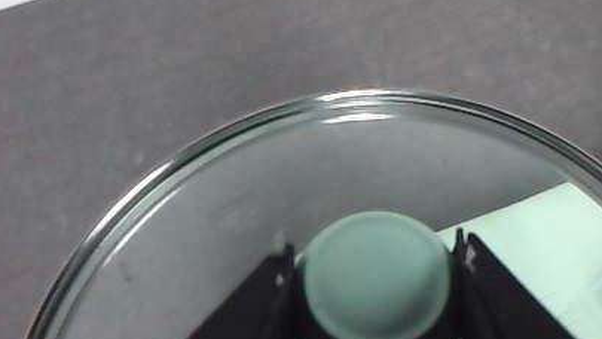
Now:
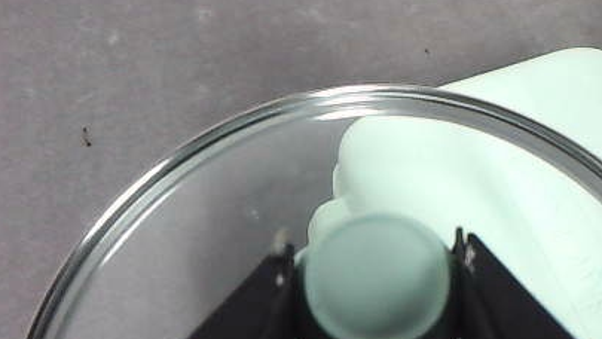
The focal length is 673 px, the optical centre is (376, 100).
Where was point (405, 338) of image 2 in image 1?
moved
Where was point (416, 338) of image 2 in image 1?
moved
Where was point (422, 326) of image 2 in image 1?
moved
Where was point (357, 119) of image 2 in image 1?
out of view
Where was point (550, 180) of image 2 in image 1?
out of view
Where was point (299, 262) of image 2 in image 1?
on the gripper
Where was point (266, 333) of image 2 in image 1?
on the gripper
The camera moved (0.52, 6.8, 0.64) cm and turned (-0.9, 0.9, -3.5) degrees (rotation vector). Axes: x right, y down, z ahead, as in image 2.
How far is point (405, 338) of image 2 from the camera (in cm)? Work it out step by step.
In image 1: it moved, so can't triangulate
Depth ≈ 10.6 cm
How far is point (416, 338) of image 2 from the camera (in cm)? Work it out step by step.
In image 1: it moved, so can't triangulate
Depth ≈ 10.6 cm
